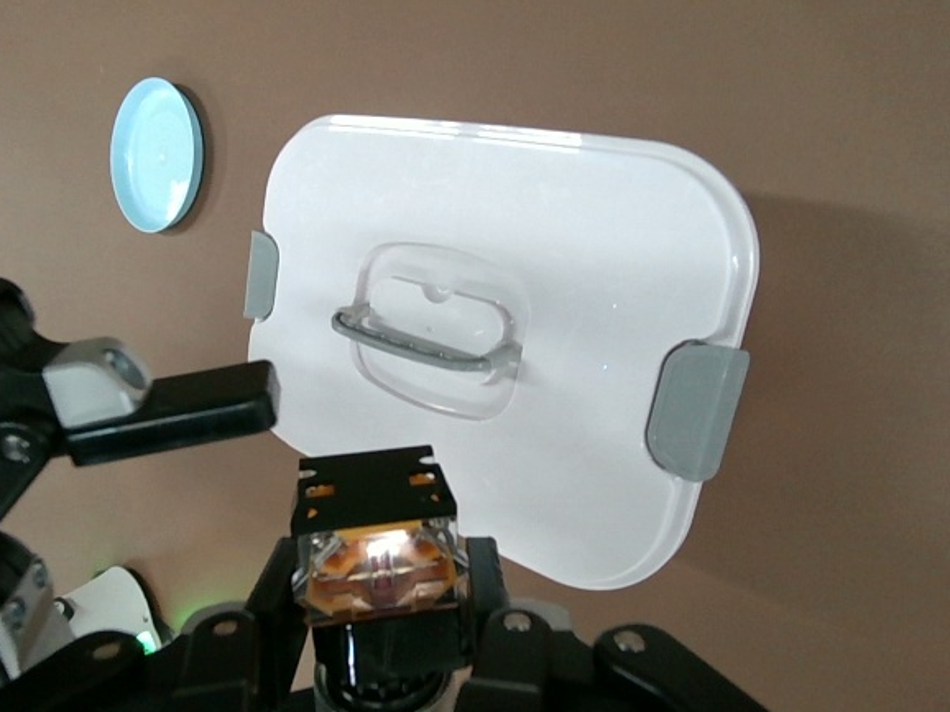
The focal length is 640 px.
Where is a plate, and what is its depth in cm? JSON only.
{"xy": [155, 145], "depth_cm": 79.2}
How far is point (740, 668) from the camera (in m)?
0.439
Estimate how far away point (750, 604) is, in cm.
43.3
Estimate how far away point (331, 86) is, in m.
0.623
